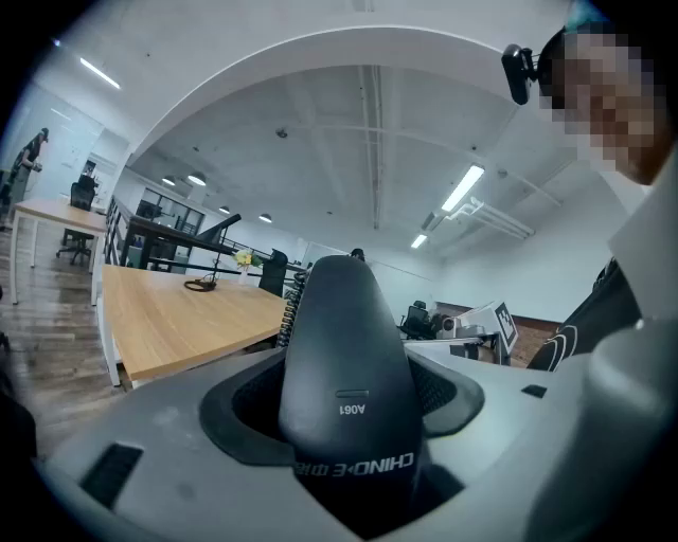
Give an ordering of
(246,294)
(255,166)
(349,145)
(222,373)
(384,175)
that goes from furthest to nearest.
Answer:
(255,166) → (384,175) → (349,145) → (246,294) → (222,373)

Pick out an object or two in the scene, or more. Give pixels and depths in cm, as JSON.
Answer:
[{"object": "handset", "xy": [344, 360], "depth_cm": 8.3}]

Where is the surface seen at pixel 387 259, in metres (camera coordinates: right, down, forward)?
(1.653, -0.386, 5.660)

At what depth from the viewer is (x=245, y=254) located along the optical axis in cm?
118.2

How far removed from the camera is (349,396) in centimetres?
6.7

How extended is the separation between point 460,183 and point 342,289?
8.561ft

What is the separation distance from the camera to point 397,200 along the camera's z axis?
361.1 centimetres

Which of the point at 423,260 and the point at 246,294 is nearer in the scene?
the point at 246,294

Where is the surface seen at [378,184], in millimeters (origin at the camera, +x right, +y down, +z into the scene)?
(814, -1886, 3216)

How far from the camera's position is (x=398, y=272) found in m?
5.59

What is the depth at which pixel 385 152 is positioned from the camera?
2401 millimetres

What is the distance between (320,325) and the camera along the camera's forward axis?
0.10 m

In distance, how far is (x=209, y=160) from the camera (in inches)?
123.61

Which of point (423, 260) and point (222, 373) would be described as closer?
point (222, 373)

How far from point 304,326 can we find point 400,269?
589.7 cm

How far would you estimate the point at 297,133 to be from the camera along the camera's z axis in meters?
2.34

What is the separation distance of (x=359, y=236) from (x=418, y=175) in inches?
127.71

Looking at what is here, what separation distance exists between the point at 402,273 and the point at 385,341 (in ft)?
19.30
